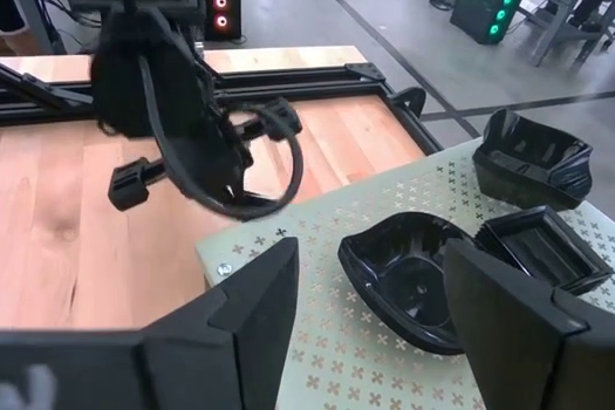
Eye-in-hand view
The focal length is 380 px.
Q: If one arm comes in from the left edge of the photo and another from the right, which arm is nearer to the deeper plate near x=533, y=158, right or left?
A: Right.
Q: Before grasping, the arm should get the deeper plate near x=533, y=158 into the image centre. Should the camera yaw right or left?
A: Right.
